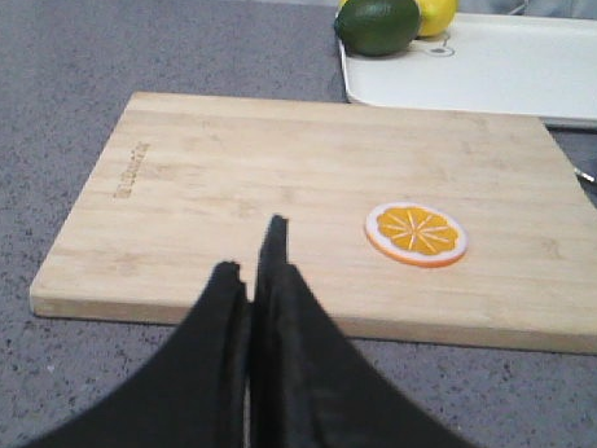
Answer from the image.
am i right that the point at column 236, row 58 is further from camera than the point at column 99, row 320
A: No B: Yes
B
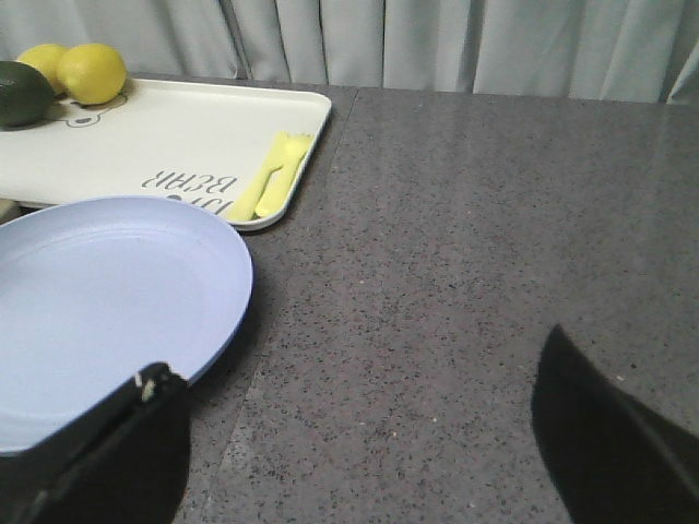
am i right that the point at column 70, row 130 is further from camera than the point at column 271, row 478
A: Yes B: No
A
